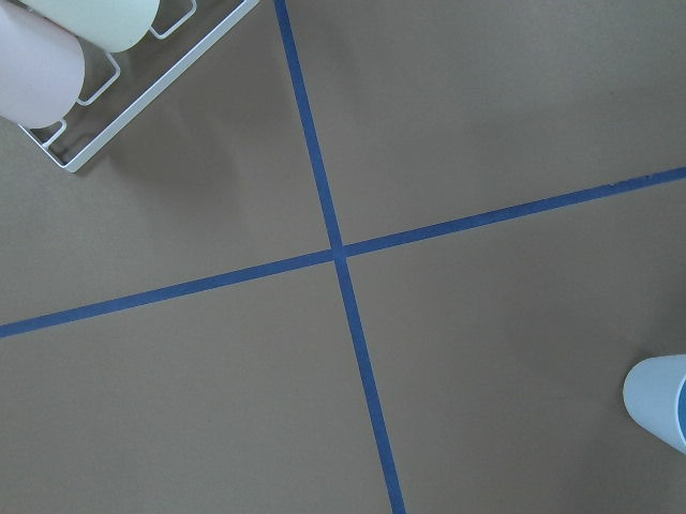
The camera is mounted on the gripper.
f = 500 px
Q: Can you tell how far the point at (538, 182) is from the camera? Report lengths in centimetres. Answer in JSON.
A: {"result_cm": 41.7}
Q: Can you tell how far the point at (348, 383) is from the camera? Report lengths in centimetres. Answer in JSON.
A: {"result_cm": 40.0}
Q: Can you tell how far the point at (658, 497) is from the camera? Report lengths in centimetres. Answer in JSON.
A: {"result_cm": 38.4}
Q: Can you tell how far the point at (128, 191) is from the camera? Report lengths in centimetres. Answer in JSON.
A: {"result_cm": 42.3}
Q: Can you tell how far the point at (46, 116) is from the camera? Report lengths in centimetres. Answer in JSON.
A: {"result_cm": 34.2}
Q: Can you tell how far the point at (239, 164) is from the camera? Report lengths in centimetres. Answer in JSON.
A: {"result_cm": 42.4}
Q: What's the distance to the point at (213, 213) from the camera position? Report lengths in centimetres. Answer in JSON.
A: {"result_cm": 41.9}
